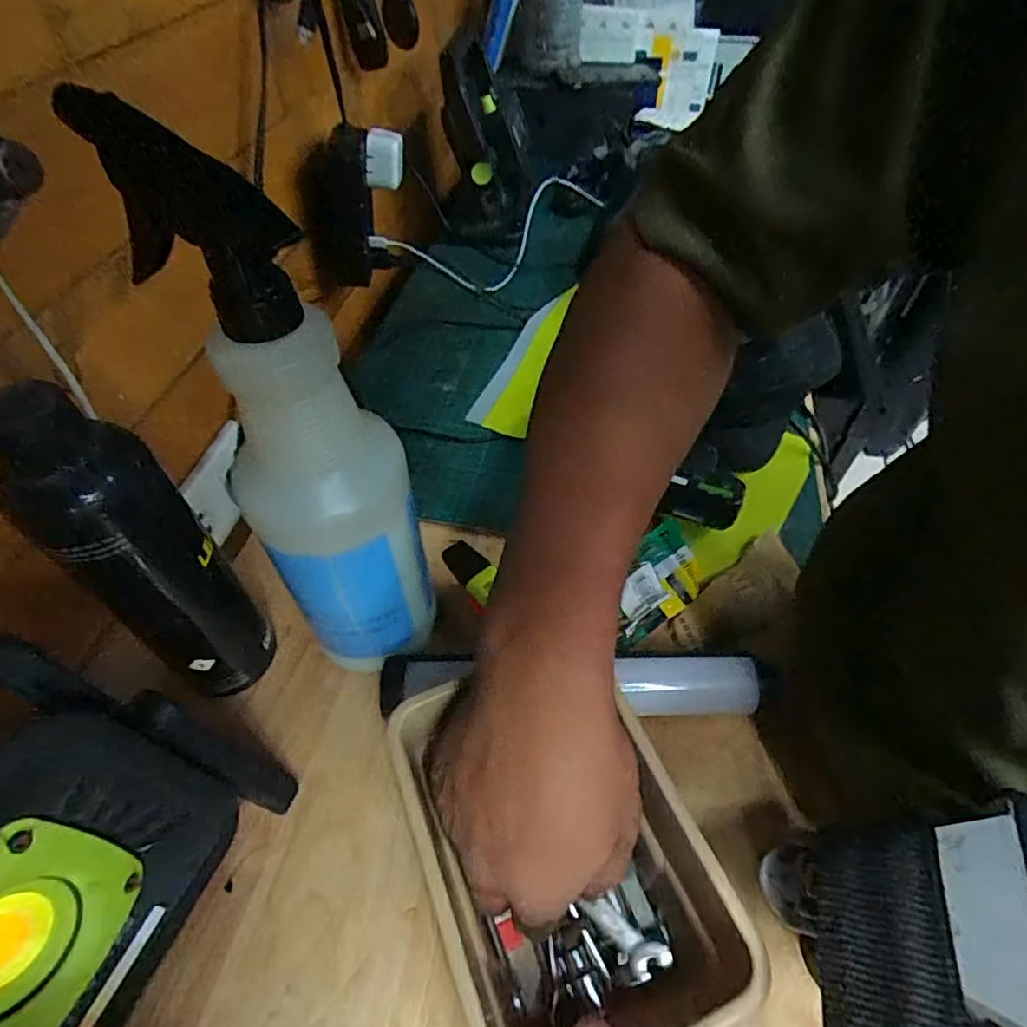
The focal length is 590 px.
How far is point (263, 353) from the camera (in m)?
0.259
